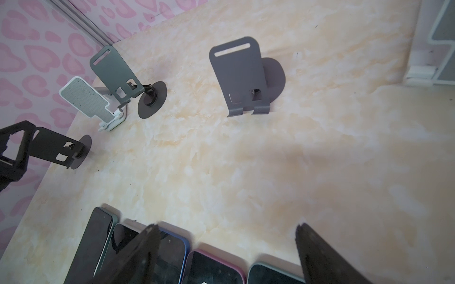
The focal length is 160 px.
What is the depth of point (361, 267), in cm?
12.7
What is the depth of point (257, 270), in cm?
14.7
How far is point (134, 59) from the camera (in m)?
0.457
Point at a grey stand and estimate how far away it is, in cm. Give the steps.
Position in the image: (250, 76)
Edges: (238, 39), (262, 113)
Size in the image = √((262 - 238)² + (113 - 39)²) = 78 px
Actual size ≈ 8.4 cm
Depth = focal length · actual size / size in the image = 160 · 8.4 / 78 = 17.2 cm
